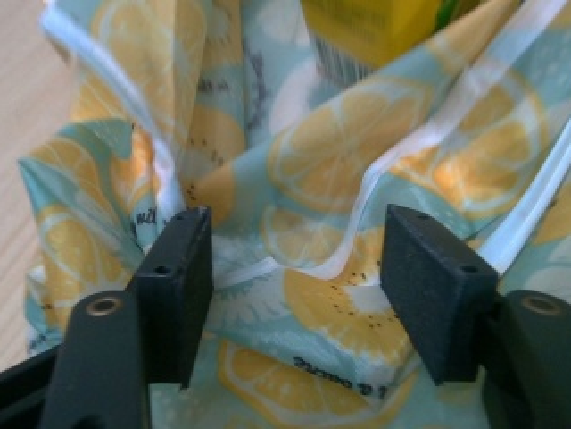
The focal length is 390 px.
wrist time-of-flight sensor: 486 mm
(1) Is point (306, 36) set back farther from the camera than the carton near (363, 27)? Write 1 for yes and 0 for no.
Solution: 1
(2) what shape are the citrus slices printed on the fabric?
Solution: they're round, like flat discs, though the folds hide parts of some.
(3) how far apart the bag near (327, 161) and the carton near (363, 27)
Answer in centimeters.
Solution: 4.0 centimetres
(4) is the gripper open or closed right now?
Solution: it's open, with a wide gap between the two black fingers.
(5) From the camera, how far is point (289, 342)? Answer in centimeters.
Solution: 9.8 centimetres
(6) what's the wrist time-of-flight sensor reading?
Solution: 486 mm
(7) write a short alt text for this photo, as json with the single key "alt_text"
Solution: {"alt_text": "two black gripper fingers over crumpled blue-green fabric printed with yellow fruit slices, with part of a yellow package at the top"}
